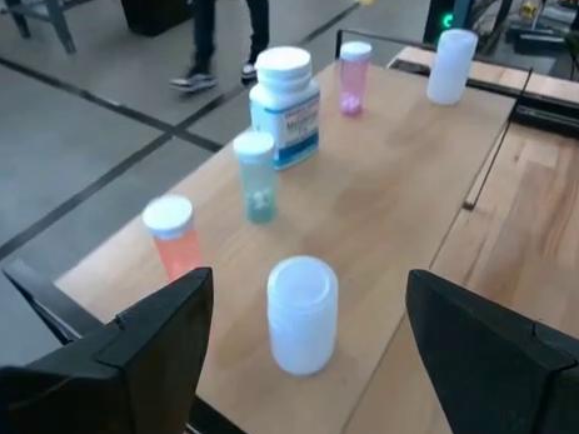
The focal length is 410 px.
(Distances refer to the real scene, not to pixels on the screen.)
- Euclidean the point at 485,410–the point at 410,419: 11.6 inches
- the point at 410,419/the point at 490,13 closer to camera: The point at 410,419
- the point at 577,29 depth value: 93.3 inches
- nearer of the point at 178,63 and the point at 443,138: The point at 443,138
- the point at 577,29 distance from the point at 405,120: 107.3 inches
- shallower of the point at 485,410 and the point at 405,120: The point at 485,410
